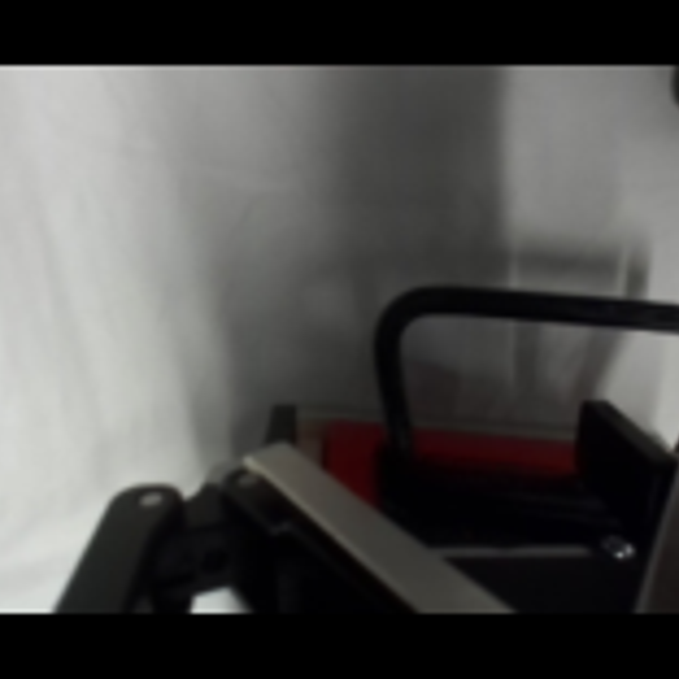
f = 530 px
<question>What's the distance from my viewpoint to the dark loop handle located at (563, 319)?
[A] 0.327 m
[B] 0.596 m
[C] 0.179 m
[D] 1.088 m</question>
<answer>[C]</answer>
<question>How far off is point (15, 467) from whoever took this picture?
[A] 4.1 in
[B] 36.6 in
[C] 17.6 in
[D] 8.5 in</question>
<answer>[D]</answer>
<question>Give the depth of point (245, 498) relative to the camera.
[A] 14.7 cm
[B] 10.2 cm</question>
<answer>[B]</answer>
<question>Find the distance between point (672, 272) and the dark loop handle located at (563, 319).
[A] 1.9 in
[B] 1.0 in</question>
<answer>[A]</answer>
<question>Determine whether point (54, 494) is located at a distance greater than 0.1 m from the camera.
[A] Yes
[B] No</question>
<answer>[A]</answer>
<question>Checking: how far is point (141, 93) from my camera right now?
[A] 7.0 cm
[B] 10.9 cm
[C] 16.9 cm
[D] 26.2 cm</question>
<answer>[C]</answer>
